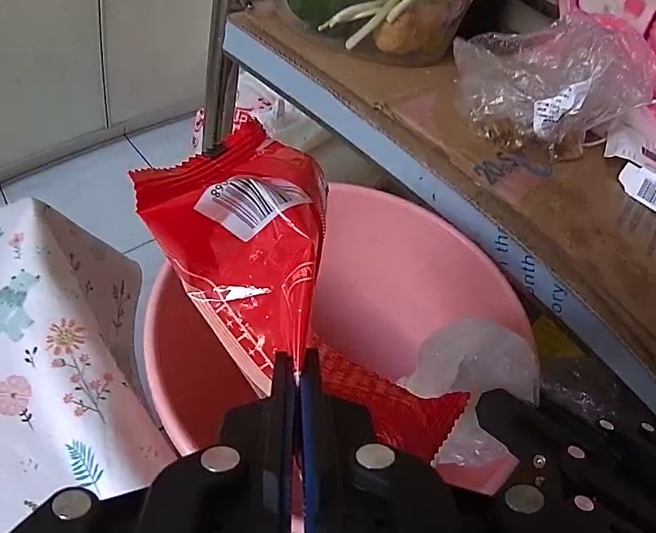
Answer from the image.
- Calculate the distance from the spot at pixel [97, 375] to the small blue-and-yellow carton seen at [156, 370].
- not in frame
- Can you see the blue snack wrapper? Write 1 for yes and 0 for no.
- 0
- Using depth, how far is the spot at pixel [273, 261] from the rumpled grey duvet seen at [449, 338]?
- not in view
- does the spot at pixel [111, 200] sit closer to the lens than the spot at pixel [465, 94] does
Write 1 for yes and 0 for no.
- 0
